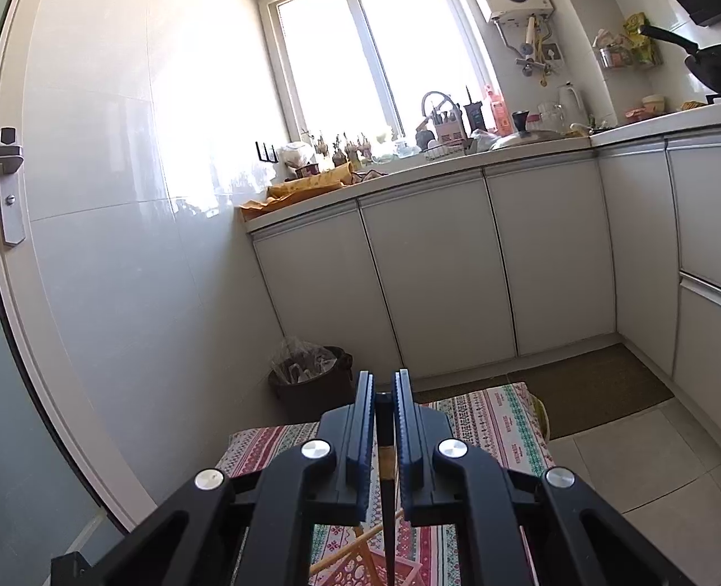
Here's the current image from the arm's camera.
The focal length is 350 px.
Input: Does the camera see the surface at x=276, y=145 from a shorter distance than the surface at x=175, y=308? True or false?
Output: false
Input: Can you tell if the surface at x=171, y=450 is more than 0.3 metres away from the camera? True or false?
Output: true
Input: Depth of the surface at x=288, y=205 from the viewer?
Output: 1.10 metres
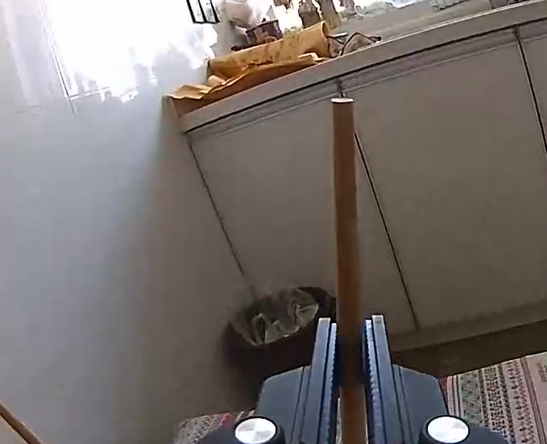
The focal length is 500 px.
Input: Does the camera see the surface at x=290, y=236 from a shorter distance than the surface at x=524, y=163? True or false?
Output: false
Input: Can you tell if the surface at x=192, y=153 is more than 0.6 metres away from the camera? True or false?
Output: true
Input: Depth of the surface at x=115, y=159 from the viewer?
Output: 0.95 metres
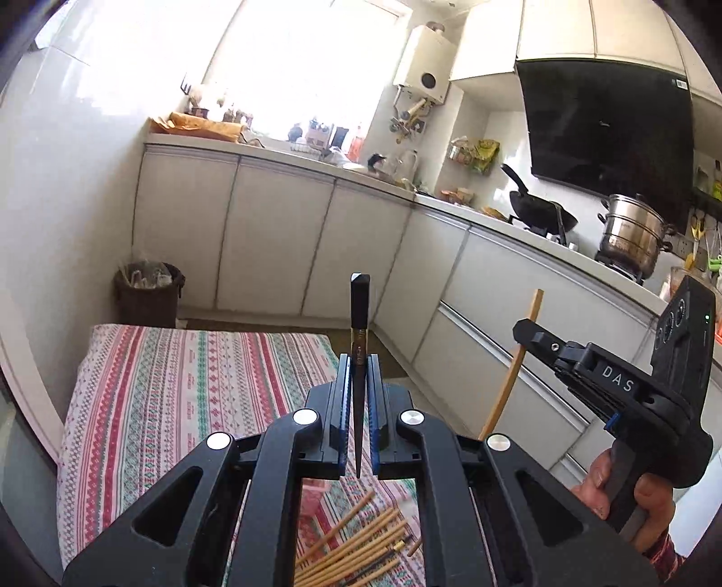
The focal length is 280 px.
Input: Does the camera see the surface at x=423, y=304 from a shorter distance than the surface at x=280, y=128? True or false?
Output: true
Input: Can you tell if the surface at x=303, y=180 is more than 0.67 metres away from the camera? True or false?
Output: true
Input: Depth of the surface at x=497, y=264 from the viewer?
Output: 0.84 metres
